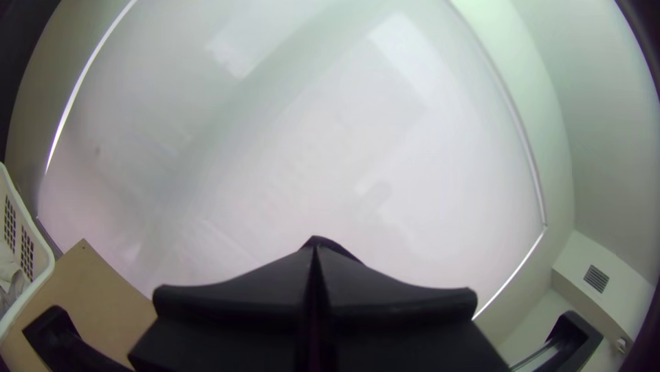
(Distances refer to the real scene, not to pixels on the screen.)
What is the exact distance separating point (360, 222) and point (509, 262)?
34.87 inches

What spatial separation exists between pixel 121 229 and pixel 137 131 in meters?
0.300

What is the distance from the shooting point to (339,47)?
1.653 ft

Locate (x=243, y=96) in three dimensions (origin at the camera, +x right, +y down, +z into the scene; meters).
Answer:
(-0.164, -0.220, 0.507)

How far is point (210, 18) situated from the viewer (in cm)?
43.7

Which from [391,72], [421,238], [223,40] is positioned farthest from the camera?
[421,238]

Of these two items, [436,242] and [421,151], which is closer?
[421,151]

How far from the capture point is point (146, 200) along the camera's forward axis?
532 mm

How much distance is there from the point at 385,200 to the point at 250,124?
1.314 feet

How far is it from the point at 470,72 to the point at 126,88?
1.012 metres

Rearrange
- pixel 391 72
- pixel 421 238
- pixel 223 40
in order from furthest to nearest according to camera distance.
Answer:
pixel 421 238 → pixel 391 72 → pixel 223 40

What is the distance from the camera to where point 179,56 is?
45.3cm

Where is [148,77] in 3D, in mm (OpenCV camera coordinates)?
(-425, -291, 452)

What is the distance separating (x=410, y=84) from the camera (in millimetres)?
550

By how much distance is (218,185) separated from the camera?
55.3cm

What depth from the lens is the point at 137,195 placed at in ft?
1.719

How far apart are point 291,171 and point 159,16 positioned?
1.900 feet

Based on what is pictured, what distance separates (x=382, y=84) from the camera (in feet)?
1.777

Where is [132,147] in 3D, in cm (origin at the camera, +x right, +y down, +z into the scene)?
(-48.3, -11.5, 49.1)

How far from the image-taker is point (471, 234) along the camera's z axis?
2.345 feet

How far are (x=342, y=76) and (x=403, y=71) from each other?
17.3cm

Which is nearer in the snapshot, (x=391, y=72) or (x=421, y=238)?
(x=391, y=72)
